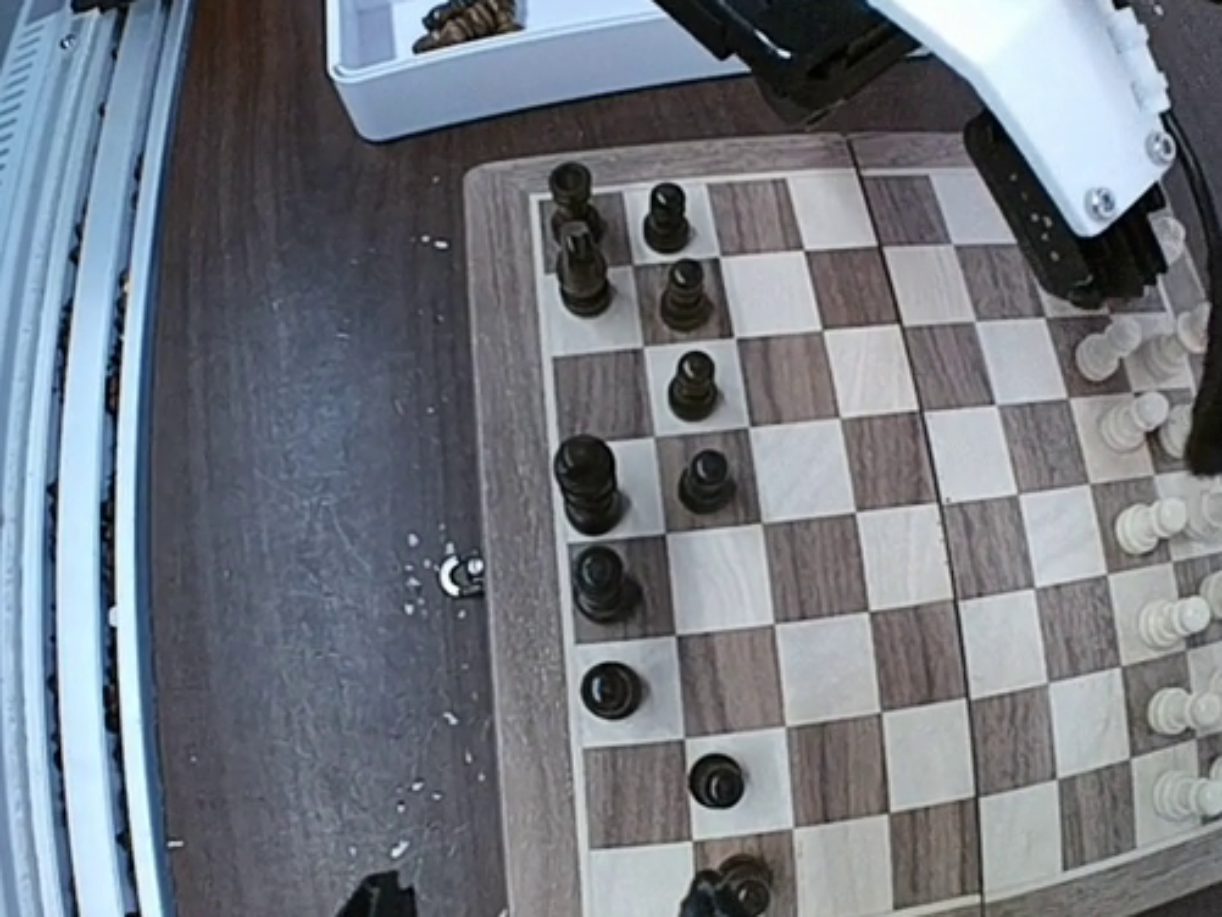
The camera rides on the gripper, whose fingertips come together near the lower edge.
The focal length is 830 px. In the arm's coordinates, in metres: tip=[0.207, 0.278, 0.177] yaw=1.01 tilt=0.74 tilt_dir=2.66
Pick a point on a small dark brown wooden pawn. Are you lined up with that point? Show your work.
Small dark brown wooden pawn: pixel (693, 388)
Where the gripper would land if lowered vertically: (579, 811)
Error right in the picture ≈ 0.038 m
Error up in the picture ≈ 0.118 m
Picture right, in the arm's axes = (cos(yaw), sin(yaw)) = (cos(1.01), sin(1.01)) = (0.532, 0.847)
Picture up, in the arm's axes = (-sin(yaw), cos(yaw)) = (-0.847, 0.532)
Move = error right * picture right + error up * picture up = 0.038 * (0.532, 0.847) + 0.118 * (-0.847, 0.532) = (-0.080, 0.095) m
New position = tip + move = (0.207, 0.278) + (-0.080, 0.095) = (0.127, 0.373) m
Distance to move = sqrt((-0.080)^2 + 0.095^2) = 0.124 m
Lined up (within 0.02 m)? 0.124 >= 0.02, so no
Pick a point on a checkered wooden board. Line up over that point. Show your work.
Checkered wooden board: pixel (893, 630)
Where the gripper would land if lowered vertically: (579, 811)
Error right in the picture ≈ 0.096 m
Error up in the picture ≈ 0.047 m
Picture right, in the arm's axes = (cos(yaw), sin(yaw)) = (cos(1.01), sin(1.01)) = (0.532, 0.847)
Picture up, in the arm's axes = (-sin(yaw), cos(yaw)) = (-0.847, 0.532)
Move = error right * picture right + error up * picture up = 0.096 * (0.532, 0.847) + 0.047 * (-0.847, 0.532) = (0.011, 0.106) m
New position = tip + move = (0.207, 0.278) + (0.011, 0.106) = (0.218, 0.384) m
Distance to move = sqrt(0.011^2 + 0.106^2) = 0.107 m
Already lined up (within 0.02 m)? 0.107 >= 0.02, so no
